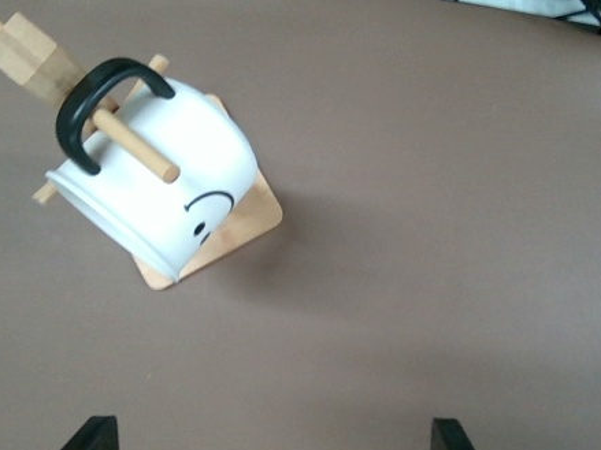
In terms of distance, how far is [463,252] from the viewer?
22.17 inches

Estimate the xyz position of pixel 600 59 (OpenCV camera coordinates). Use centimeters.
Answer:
(33.3, -18.4, 58.8)

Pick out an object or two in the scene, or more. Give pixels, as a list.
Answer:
- cup (162, 193)

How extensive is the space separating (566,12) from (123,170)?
1.807ft

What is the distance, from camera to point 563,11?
1.973 feet

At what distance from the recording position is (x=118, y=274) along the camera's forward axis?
564 millimetres

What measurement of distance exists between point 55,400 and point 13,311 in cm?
10.5

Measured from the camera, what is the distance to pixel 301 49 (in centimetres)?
59.2

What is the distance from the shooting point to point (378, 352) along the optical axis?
55.1 centimetres

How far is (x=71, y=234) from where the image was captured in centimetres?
57.0

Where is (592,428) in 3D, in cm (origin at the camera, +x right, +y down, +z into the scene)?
(30.5, 21.4, 53.8)

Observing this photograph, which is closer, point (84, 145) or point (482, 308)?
point (84, 145)

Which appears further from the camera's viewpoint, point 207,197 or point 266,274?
point 266,274

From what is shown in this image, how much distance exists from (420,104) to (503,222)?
0.511 feet

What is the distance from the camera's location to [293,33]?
1.950 feet

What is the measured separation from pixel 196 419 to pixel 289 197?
0.252 meters

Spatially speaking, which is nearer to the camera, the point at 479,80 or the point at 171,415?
the point at 171,415

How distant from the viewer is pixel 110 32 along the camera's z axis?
0.597m
